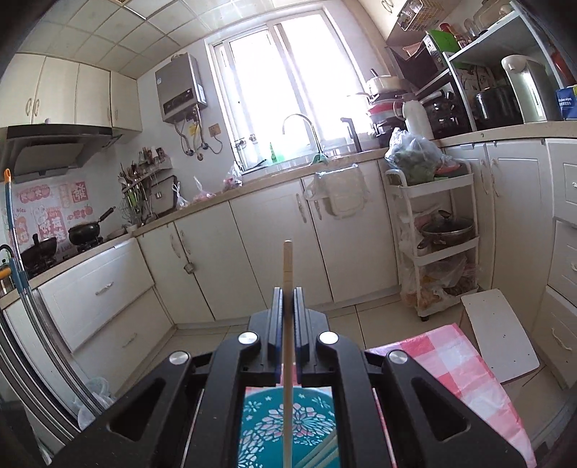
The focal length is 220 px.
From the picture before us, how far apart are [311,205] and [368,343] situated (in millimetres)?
678

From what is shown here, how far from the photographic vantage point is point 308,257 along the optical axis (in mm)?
1082

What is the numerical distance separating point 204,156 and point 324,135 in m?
0.90

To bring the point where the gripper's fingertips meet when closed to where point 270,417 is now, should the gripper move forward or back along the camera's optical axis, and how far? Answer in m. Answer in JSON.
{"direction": "forward", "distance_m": 0.031}

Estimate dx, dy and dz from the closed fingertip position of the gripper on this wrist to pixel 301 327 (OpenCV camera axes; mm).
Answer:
(4, -1, -41)

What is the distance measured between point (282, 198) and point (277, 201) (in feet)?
0.09

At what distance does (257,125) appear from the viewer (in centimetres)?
149.2

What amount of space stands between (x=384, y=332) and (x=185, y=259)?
3.633 ft

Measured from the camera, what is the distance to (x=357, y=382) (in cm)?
5.5

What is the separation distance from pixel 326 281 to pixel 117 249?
3.895 feet

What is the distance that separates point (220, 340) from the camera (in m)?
1.18

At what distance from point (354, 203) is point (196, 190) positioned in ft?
3.33

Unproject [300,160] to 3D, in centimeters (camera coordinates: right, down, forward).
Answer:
(8.7, -57.4, 149.7)

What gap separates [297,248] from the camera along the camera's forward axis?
1078mm

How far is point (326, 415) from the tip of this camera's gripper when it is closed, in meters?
0.12

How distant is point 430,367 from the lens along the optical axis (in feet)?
0.83

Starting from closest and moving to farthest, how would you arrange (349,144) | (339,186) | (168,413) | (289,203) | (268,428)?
(168,413), (268,428), (339,186), (289,203), (349,144)

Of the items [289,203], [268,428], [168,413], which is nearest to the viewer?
[168,413]

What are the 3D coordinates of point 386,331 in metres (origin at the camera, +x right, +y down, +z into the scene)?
(0.447, 0.413, 0.885)

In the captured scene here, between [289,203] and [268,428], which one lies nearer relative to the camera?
[268,428]

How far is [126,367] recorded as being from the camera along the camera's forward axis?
2.742 ft

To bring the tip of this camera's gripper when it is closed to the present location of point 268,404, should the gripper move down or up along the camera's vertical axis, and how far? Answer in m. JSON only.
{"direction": "down", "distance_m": 0.112}

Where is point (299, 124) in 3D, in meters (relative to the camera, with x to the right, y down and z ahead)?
(0.079, -0.845, 1.453)

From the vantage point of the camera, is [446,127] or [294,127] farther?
[294,127]

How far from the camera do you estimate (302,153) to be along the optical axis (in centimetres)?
150.2

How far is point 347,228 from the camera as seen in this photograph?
1014 mm

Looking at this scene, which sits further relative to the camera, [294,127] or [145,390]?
[294,127]
